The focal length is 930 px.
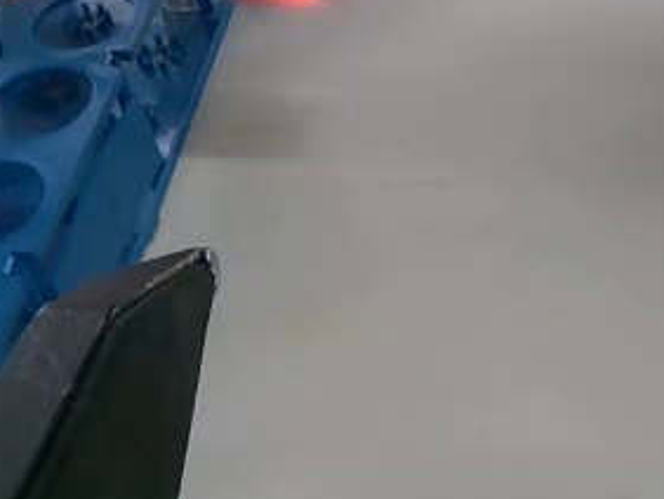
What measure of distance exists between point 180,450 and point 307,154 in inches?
8.01

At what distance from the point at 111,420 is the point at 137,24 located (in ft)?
0.721

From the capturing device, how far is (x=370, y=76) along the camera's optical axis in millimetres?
308

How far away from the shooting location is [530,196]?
10.21 inches

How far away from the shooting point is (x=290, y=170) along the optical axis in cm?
28.6

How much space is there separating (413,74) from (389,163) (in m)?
0.042

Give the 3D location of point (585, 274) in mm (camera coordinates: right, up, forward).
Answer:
(66, -6, 238)

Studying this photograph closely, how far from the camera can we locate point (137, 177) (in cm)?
27.4

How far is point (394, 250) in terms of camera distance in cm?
25.7

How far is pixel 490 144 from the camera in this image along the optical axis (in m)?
0.276

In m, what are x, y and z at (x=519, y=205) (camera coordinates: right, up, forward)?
(0.053, 0.012, 0.258)

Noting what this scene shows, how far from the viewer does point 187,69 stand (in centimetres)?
30.9

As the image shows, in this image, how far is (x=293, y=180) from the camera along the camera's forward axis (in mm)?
284

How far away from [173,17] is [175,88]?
0.88 inches

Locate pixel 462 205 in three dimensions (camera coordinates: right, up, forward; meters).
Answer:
(0.037, 0.012, 0.262)

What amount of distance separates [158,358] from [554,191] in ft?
0.629

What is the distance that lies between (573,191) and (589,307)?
41 millimetres

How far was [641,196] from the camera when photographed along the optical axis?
25.2 centimetres
